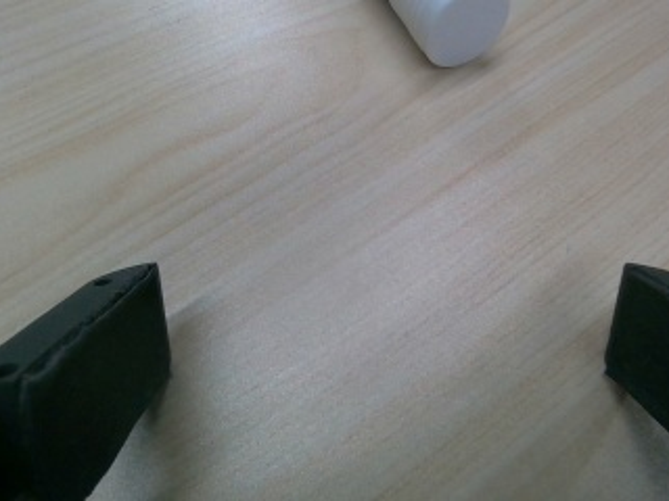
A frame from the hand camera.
From the camera's viewpoint, the farther of the spot at pixel (7,88) and the spot at pixel (24,301) is the spot at pixel (7,88).
From where the picture was taken, the spot at pixel (300,472) is about 4 inches away.
Comparing how far the spot at pixel (498,351) and the spot at pixel (90,57) are from the camera, the nearer is the spot at pixel (498,351).
Along the camera's viewing axis, the spot at pixel (297,287) is 4 inches out.
The real-world distance between the spot at pixel (90,57) and the spot at pixel (24,301) is approximately 3 inches.
A string stretched from the spot at pixel (300,472) to the spot at pixel (498,351) would measure 2 inches.
Looking through the camera, the spot at pixel (318,422) is about 4 inches away.
The distance separating the spot at pixel (7,88) and the spot at pixel (318,422) is roughly 5 inches.
